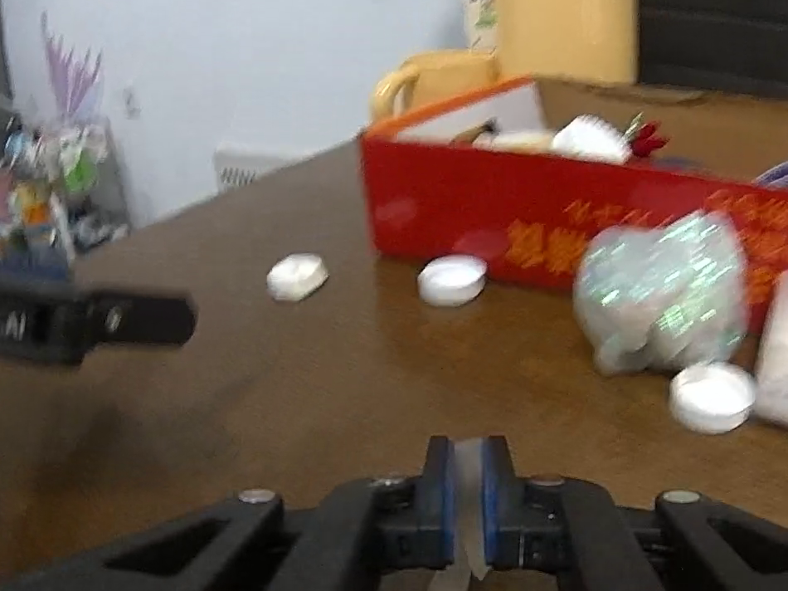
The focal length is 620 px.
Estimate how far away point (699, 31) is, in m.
0.57
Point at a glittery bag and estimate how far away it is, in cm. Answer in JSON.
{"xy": [660, 300], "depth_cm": 20.5}
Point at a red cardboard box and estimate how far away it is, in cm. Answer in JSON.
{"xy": [527, 214], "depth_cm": 28.3}
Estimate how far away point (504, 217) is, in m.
0.29
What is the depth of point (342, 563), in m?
0.07
